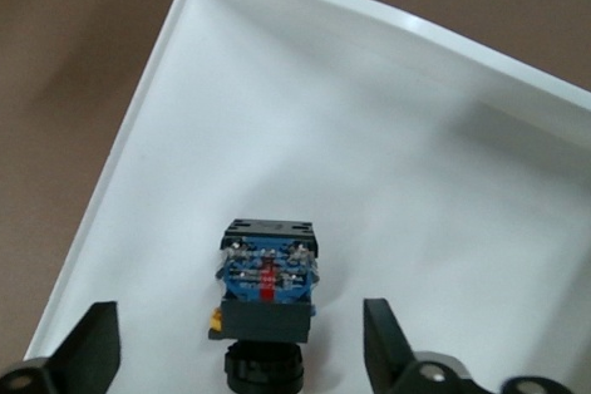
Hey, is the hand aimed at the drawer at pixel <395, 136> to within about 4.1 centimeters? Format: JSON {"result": false}
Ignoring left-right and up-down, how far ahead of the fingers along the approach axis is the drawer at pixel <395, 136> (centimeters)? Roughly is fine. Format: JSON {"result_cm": 5}
